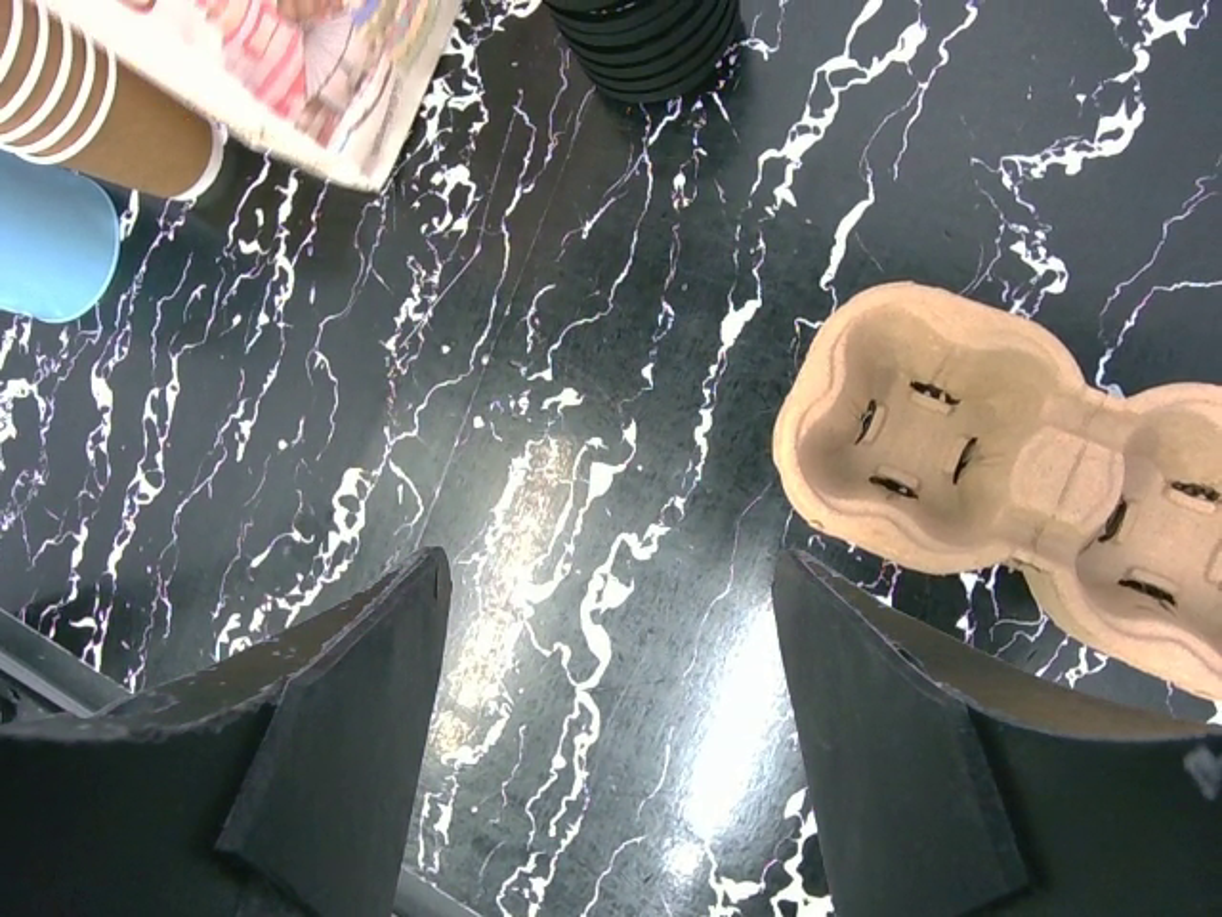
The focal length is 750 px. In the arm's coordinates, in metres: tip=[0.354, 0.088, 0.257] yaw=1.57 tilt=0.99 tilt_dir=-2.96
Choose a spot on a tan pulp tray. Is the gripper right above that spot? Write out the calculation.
Tan pulp tray: pixel (944, 438)
Where the gripper would land: (745, 548)
Error right in the image ≈ 0.093 m
Error up in the image ≈ 0.048 m
Image right, in the arm's axes = (cos(yaw), sin(yaw)) = (cos(1.57), sin(1.57)) = (0.001, 1.000)
Image up, in the arm's axes = (-sin(yaw), cos(yaw)) = (-1.000, 0.001)
Move = error right × image right + error up × image up = 0.093 × (0.001, 1.000) + 0.048 × (-1.000, 0.001) = (-0.048, 0.093) m
Goal = tip + move = (0.354, 0.088) + (-0.048, 0.093) = (0.306, 0.181) m
Length of the move = √((-0.048)² + 0.093²) = 0.105 m
Lined up (within 0.02 m)? 0.105 ≥ 0.02, so no
